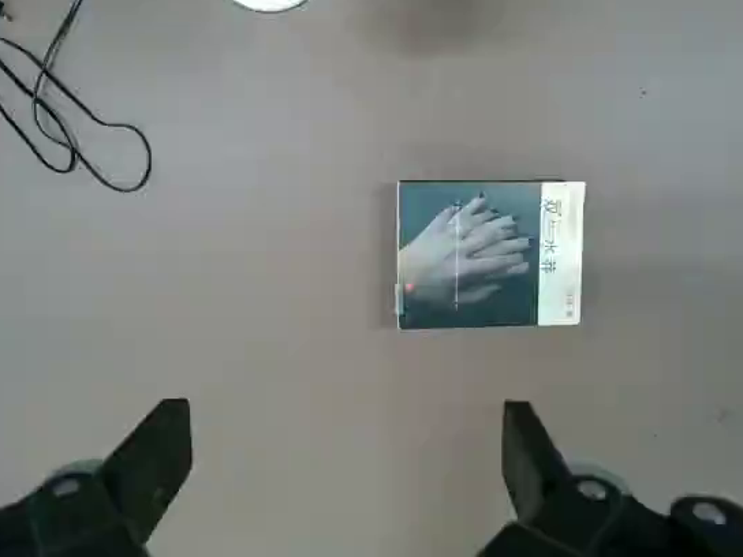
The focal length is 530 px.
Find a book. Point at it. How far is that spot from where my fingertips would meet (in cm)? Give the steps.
Where the fingertips would meet: pixel (349, 408), depth ≈ 15.6 cm
Book: pixel (489, 250), depth ≈ 59.4 cm
Ahead = object depth − fingertip depth = 59.4 − 15.6 = 43.8 cm
Right of the fingertips ≈ 13.3 cm
Down from the fingertips ≈ -3.5 cm
Total distance = √(ahead² + right² + down²) = √(43.8² + 13.3² + (-3.5)²) = 45.9 cm
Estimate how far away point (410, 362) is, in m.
0.64
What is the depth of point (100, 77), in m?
0.60
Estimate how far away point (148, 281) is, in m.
0.62
